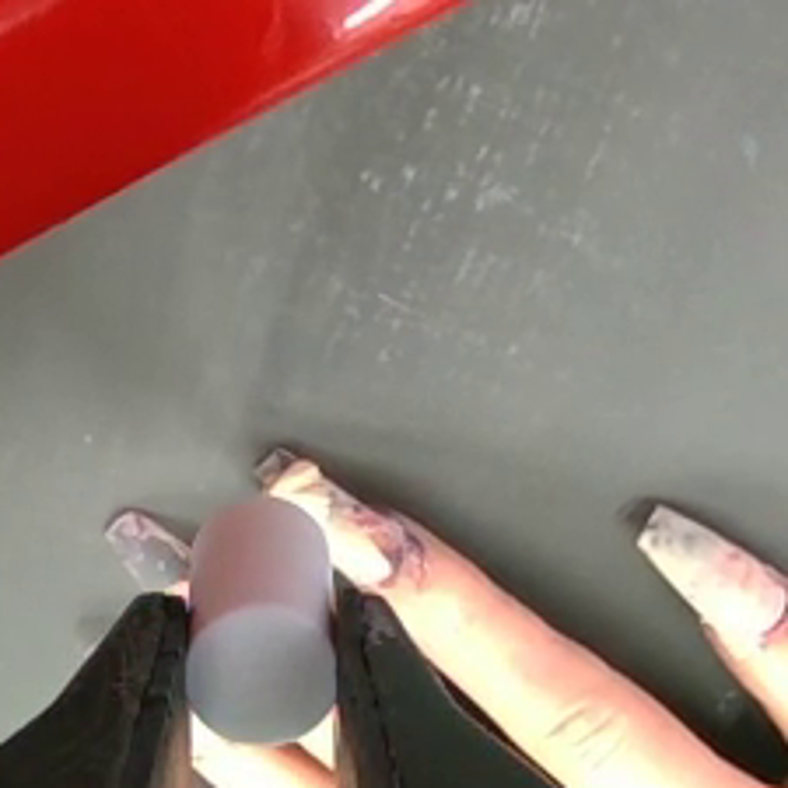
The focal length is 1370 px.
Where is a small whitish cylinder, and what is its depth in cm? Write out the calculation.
Pixel: (260, 656)
Edge pixels: (194, 619), (327, 619)
Apparent size = 327 - 194 = 133 px
Physical size ~ 1.3 cm
Depth = focal length * physical size / apparent size = 1370 * 1.3 / 133 = 13.4 cm
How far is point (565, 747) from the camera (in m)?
0.190
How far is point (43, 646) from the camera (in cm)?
19.7
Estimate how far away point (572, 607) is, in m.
0.209
